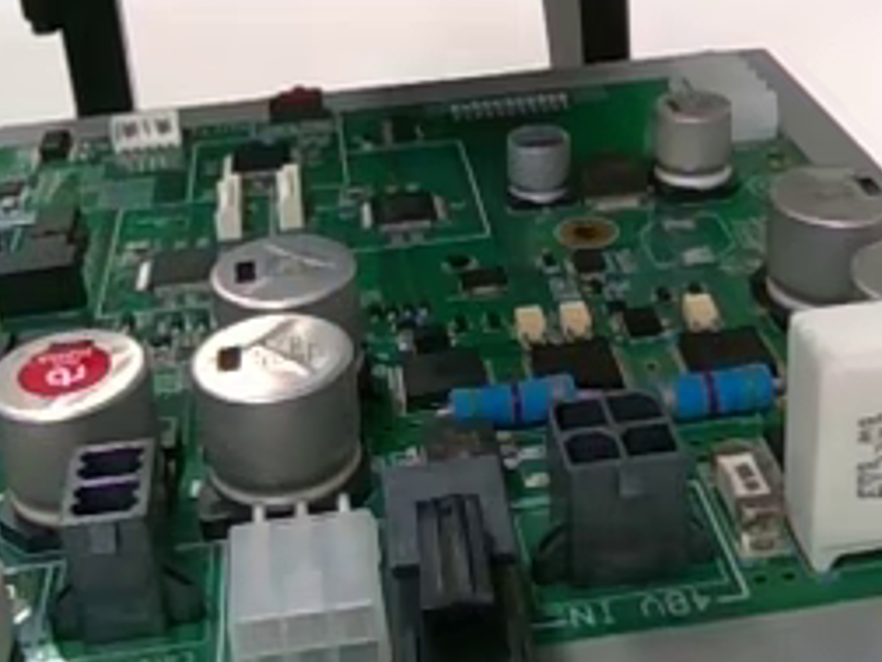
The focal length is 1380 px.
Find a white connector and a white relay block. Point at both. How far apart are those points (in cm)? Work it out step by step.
White connector: pixel (306, 625), depth ≈ 12.5 cm
White relay block: pixel (862, 418), depth ≈ 13.2 cm
Gap in the image plane ≈ 5.5 cm
Depth gap = 13.2 - 12.5 = 0.7 cm
Total distance = sqrt(gap in the image plane^2 + depth gap^2) = sqrt(5.5^2 + 0.7^2) = 5.5 cm
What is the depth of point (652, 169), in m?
0.218
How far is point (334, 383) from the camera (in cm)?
15.0
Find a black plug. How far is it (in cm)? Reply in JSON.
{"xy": [453, 565], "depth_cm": 12.4}
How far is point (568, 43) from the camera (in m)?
0.288
